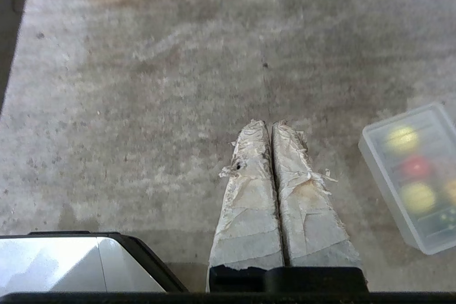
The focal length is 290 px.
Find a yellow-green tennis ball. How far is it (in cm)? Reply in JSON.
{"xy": [418, 194], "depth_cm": 57.3}
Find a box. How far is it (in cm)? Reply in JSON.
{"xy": [445, 205], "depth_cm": 56.4}
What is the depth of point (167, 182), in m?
0.68
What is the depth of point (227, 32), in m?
0.78
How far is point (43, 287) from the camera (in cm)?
39.0
